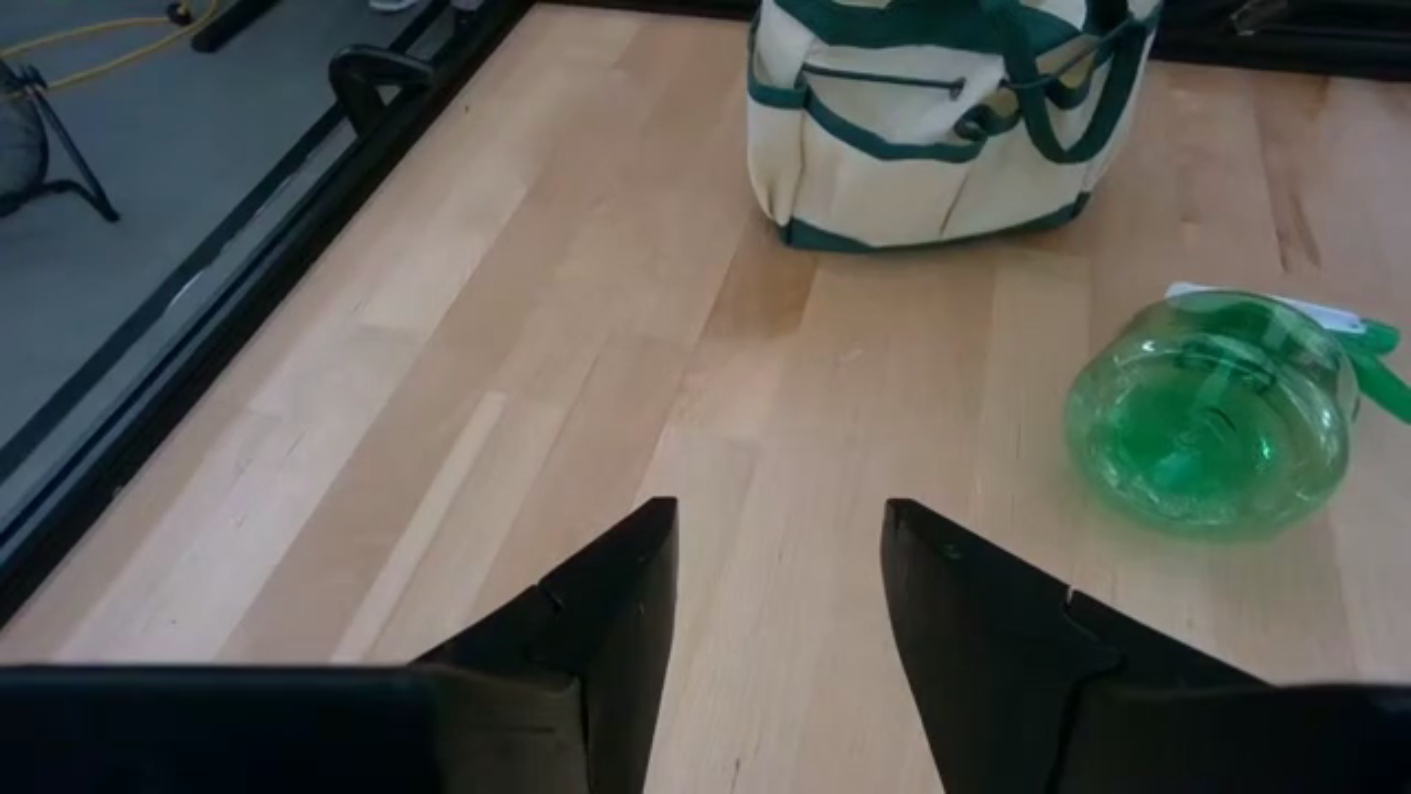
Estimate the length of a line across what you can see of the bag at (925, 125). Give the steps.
Physical span ≈ 17.7 cm
Opposite edges: (748, 125), (1127, 125)
Span in the image = 1127 − 748 = 379 px
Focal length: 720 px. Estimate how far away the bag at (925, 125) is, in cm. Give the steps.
Distance = focal length × physical span / span in the image = 720 × 17.7 / 379 = 33.6 cm
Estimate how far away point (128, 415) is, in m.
0.342
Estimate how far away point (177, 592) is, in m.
0.306
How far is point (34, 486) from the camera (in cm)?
32.1
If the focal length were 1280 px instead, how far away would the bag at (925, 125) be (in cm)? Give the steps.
Distance = focal length × physical span / span in the image = 1280 × 17.7 / 379 = 59.8 cm
